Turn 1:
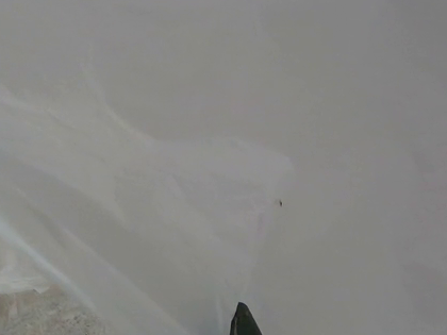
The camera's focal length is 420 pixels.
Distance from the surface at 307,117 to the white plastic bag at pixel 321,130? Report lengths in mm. 13 mm.
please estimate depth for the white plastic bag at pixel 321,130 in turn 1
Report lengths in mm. 274 mm.
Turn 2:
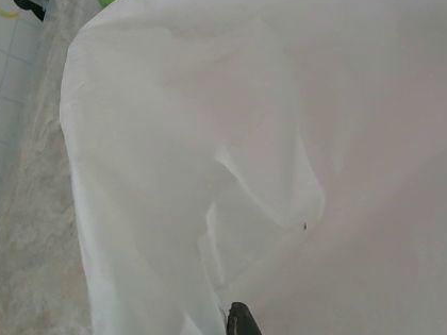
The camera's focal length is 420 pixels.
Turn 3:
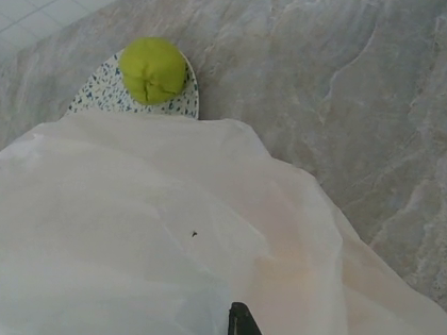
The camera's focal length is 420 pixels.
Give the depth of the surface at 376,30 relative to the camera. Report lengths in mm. 328 mm.
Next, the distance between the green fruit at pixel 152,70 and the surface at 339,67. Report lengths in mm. 169 mm.
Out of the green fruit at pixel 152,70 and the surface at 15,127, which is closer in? The green fruit at pixel 152,70.
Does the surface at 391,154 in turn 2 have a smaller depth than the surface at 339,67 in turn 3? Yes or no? Yes.
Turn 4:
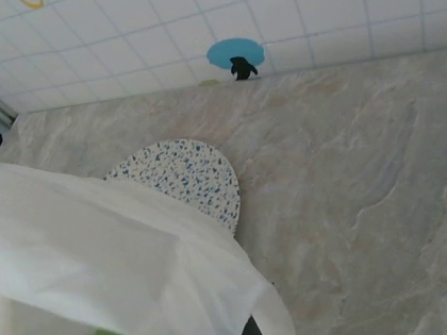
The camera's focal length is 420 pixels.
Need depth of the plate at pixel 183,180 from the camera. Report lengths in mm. 549 mm.
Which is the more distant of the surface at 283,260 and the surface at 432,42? The surface at 432,42.
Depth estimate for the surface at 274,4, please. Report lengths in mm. 519 mm.
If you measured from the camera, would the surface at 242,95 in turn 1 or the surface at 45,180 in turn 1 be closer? The surface at 45,180 in turn 1.
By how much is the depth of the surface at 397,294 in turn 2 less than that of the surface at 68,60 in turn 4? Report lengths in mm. 464 mm.
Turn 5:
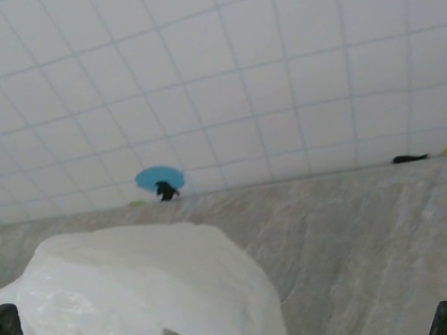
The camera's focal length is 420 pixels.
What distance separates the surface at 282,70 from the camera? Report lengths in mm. 538 mm.
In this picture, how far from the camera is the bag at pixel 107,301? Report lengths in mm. 238 mm.
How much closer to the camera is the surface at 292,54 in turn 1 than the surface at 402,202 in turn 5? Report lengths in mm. 260 mm.
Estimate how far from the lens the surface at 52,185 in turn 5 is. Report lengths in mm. 744 mm.
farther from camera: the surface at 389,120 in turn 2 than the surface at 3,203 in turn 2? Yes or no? No.
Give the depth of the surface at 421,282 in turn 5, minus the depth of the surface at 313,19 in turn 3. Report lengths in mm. 94 mm.
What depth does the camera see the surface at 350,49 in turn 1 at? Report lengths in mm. 281 mm.
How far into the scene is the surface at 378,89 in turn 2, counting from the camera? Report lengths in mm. 266 mm.
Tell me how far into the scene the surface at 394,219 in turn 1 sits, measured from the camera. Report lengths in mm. 253 mm.
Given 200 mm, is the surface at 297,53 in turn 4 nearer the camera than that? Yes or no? No.
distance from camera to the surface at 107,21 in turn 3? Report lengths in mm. 593 mm.
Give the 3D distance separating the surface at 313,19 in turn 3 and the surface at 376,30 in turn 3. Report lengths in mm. 62 mm.
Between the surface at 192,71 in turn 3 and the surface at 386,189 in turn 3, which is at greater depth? The surface at 192,71 in turn 3.
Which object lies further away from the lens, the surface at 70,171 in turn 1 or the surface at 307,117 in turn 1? The surface at 307,117 in turn 1.
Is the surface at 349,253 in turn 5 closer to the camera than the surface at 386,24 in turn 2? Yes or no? No.
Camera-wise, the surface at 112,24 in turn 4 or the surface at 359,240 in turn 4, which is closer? The surface at 359,240 in turn 4.
